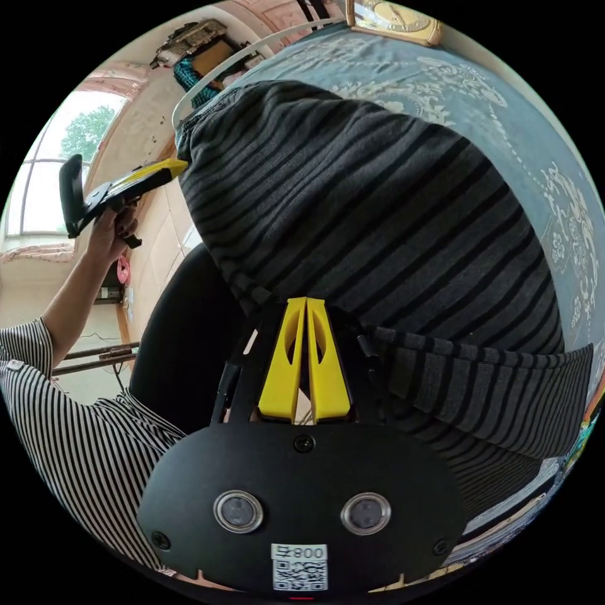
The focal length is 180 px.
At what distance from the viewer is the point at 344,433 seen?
0.047 metres

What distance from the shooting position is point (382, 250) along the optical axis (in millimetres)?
114

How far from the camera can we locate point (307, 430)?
4.9cm

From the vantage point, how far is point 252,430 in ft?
0.156

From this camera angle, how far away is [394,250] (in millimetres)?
111

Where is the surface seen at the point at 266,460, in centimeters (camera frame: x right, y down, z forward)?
(-1.0, 4.4, 4.0)

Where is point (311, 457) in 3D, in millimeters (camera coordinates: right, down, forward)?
(3, 43, 41)

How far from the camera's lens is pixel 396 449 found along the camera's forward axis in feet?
0.134

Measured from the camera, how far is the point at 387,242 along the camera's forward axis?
0.112 meters

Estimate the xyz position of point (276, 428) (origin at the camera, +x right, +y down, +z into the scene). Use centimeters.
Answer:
(-0.8, 3.8, 4.9)

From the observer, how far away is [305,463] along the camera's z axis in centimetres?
4.0

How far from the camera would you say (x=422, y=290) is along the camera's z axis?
10.9 cm
